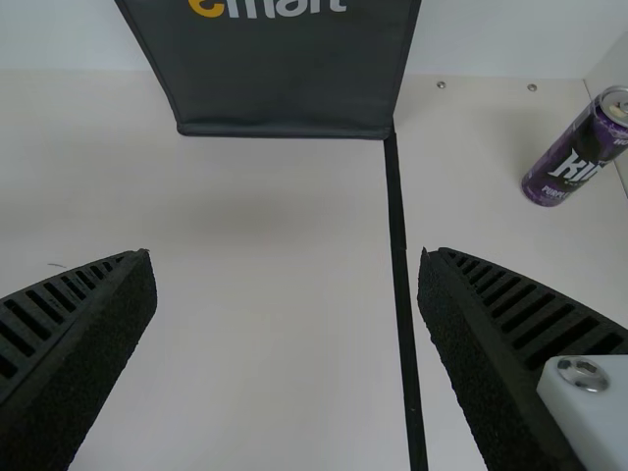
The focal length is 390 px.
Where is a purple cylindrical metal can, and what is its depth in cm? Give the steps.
Position in the image: (596, 137)
Edge pixels: (565, 131), (603, 166)
Size in pixels = √((603 - 565)² + (166 - 131)²) = 52 px
Actual size ≈ 5.3 cm
Distance = focal length × actual size / size in pixels = 390 × 5.3 / 52 = 39.8 cm
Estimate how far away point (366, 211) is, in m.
0.492
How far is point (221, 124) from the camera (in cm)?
52.5
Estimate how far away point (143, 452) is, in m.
0.374
